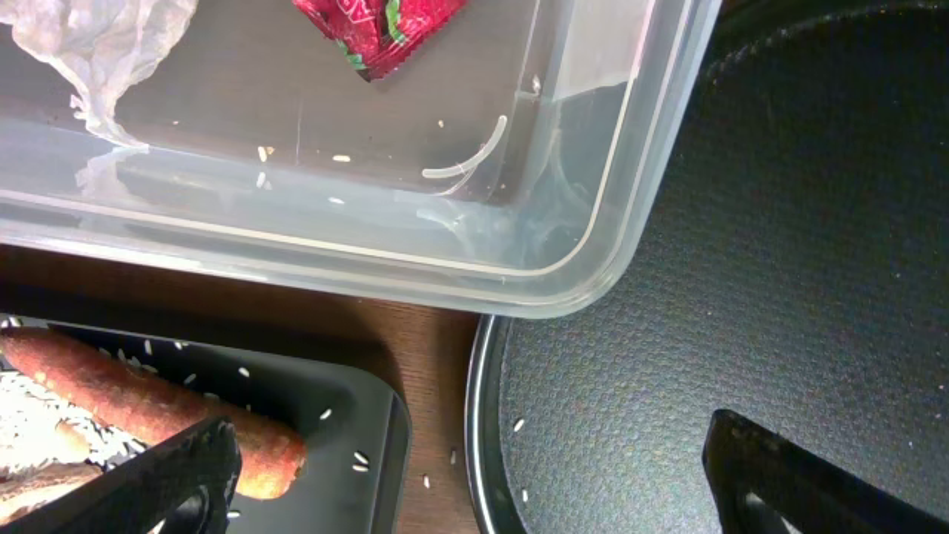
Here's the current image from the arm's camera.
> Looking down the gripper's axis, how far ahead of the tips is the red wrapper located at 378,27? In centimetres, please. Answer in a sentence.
The remaining forward travel before the fingers are even with the red wrapper located at 378,27 is 11.4 cm.
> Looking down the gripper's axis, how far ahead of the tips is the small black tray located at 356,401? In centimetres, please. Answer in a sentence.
The remaining forward travel before the fingers are even with the small black tray located at 356,401 is 9.2 cm.
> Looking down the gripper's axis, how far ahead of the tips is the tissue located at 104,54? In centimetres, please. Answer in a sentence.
The remaining forward travel before the fingers are even with the tissue located at 104,54 is 10.4 cm.
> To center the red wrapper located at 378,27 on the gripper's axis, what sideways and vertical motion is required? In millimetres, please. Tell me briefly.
Move the gripper 33 mm left and 74 mm up.
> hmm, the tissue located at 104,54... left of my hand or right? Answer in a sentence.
Relative to the gripper, the tissue located at 104,54 is on the left.
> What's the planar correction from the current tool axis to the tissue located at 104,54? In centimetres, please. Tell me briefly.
It's 12.4 cm left and 6.6 cm up.
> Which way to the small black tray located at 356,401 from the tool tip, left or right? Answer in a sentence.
With respect to the fingers, the small black tray located at 356,401 is located on the left.
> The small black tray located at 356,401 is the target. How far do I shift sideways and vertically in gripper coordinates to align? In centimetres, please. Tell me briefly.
Go 5.1 cm left and 7.2 cm down.
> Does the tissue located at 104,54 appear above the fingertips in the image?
Yes.
